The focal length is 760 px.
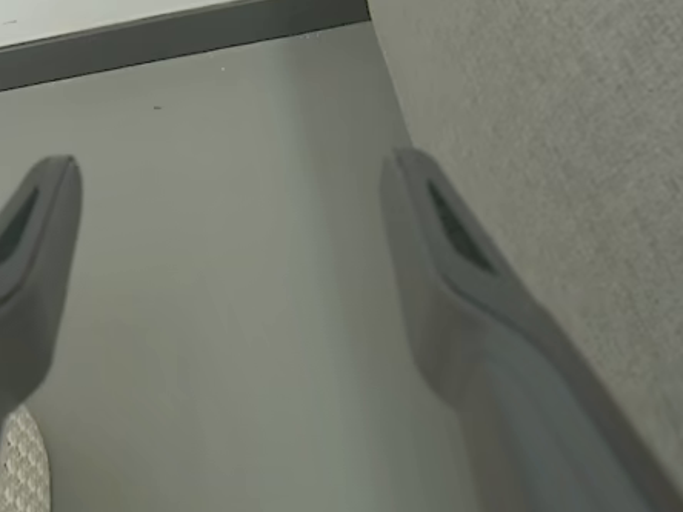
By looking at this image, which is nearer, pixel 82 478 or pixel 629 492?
pixel 629 492

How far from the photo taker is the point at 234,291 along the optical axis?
18.89 inches

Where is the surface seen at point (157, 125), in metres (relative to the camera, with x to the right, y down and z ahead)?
(-0.133, -0.095, 0.543)

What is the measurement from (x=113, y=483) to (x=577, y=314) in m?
0.306

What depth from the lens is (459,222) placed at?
96 millimetres

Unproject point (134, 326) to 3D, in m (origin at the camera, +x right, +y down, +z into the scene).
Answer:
(-0.127, 0.045, 0.469)

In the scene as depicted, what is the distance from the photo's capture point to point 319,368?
1.496 feet

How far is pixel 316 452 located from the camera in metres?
0.434

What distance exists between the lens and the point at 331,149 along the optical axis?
0.529 metres

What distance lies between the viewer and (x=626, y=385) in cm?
19.1

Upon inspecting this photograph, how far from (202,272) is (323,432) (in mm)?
124

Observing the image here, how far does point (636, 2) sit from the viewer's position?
0.181 m

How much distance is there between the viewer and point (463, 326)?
8.4cm

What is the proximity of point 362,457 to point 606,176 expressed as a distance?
10.90 inches

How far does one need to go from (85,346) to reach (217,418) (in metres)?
0.096

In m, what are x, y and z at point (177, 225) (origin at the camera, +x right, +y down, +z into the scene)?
(-0.108, -0.019, 0.502)

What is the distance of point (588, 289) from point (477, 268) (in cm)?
12.1

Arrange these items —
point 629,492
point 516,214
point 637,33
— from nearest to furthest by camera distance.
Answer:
1. point 629,492
2. point 637,33
3. point 516,214

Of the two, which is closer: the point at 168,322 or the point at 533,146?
the point at 533,146

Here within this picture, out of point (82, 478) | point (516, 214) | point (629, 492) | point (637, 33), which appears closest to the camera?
point (629, 492)

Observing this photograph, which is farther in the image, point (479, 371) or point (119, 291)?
point (119, 291)

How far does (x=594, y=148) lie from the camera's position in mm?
194

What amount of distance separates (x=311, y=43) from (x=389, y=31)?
0.716 feet
